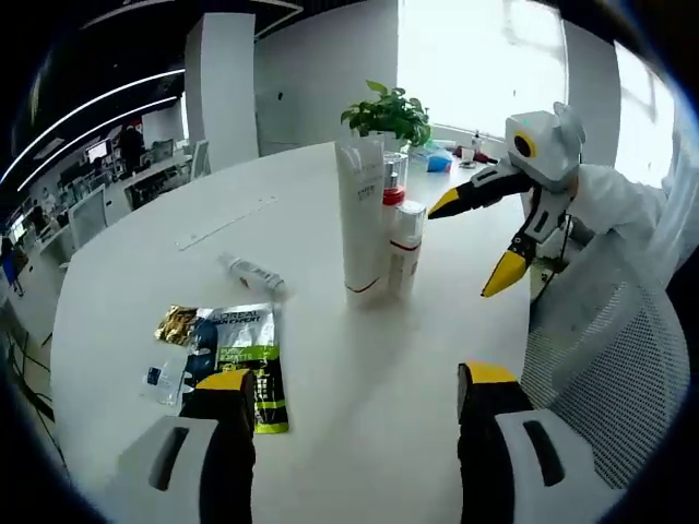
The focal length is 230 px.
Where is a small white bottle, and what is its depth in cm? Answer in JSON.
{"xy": [406, 237], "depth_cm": 22.5}
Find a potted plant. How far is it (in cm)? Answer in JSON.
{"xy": [397, 117], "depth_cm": 78.3}
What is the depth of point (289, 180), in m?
0.68
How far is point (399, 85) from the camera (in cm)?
188.4
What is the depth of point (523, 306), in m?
0.27
